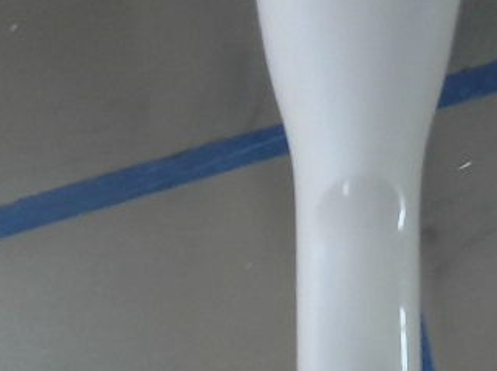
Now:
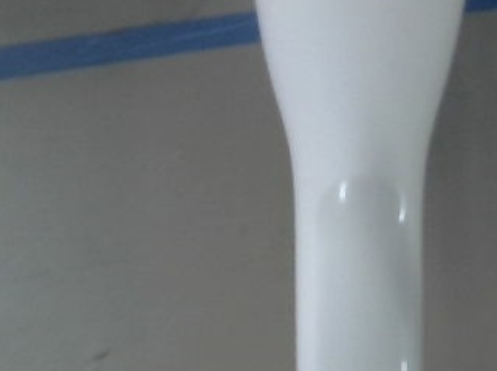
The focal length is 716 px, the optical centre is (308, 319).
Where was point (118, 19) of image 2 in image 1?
[178, 144]
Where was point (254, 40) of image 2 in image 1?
hidden
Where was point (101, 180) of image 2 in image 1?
[175, 303]
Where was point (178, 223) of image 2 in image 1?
[256, 333]
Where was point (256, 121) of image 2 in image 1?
hidden
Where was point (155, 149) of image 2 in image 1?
[226, 264]
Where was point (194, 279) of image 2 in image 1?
out of view
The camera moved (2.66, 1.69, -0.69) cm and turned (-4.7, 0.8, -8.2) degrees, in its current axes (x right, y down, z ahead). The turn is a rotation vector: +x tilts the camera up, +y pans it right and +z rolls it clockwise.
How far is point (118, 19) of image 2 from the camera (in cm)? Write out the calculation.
In image 1: (178, 144)
Lens distortion: small
Corrected for the turn = (178, 144) rotated by (4.7, -0.8, 8.2) degrees = (196, 62)
Shift in x = 196 - 118 = 78 px
Pixels from centre = 196 - 308 = -112 px
Depth = (focal length * move right - pixels from centre * move ahead) / shift = (716 * 2.66 - (-112) * (-0.69)) / 78 = (1904.56 - 77.28) / 78 = 1827.28 / 78 = 23.4 cm
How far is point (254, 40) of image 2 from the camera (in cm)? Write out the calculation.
In image 1: hidden, so can't triangulate
Estimated depth: about 24.5 cm
